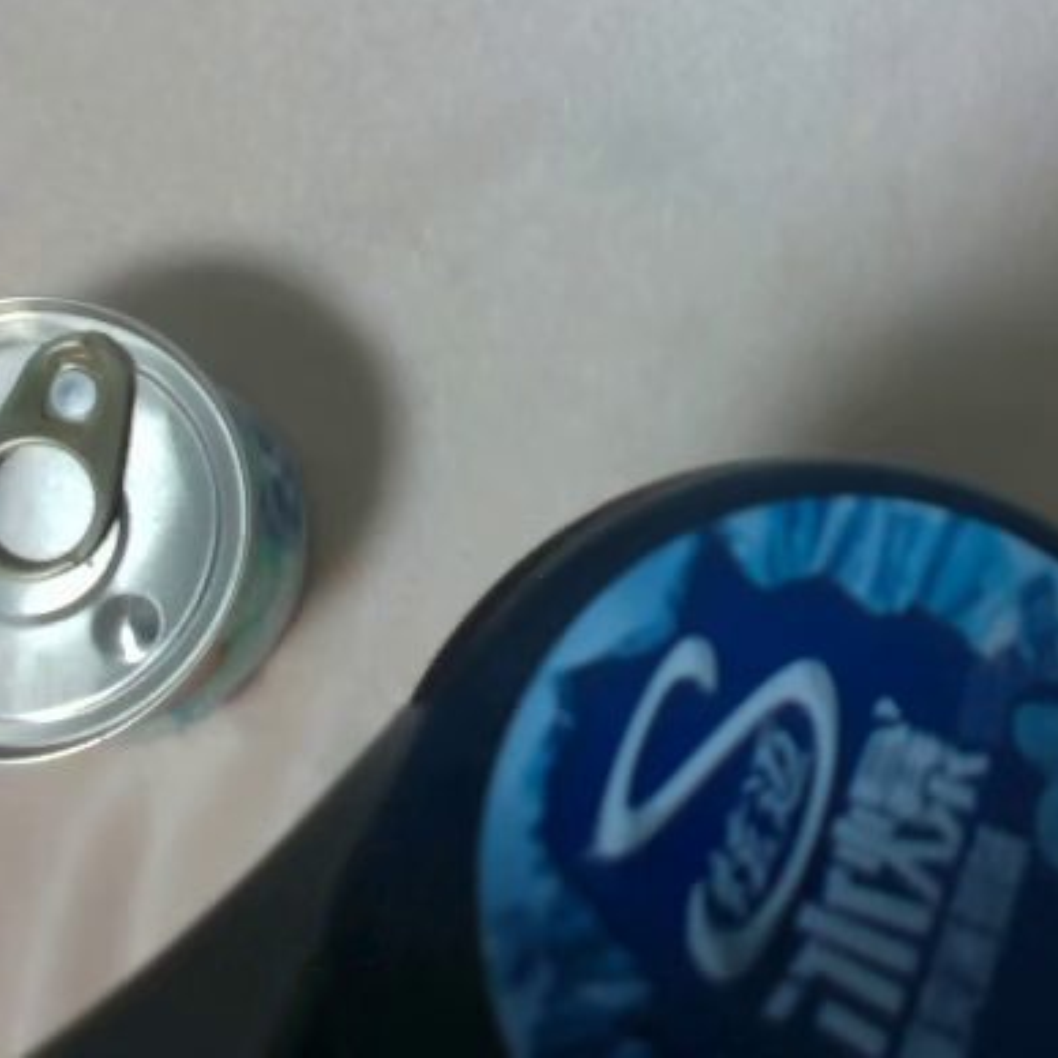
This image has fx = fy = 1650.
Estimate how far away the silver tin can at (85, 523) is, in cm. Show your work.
True size ≈ 6.4 cm
Edges: (85, 306), (85, 745)
Size in the image = 745 − 306 = 439 px
Distance = focal length × true size ÷ size in the image = 1650 × 6.4 ÷ 439 = 24.1 cm
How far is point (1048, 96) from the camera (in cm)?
28.2
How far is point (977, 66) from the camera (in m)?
0.284
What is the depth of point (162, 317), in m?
0.282
